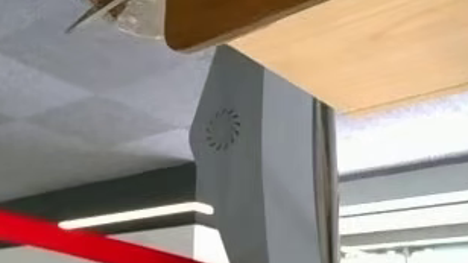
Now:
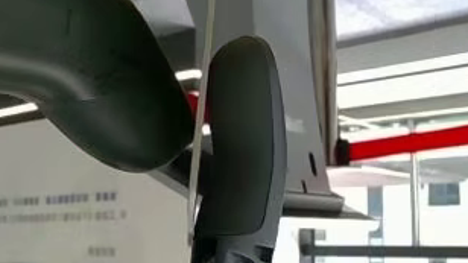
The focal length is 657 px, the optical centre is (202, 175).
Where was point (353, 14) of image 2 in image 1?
[350, 153]
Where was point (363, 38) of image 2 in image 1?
[360, 174]
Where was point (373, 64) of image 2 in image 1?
[369, 199]
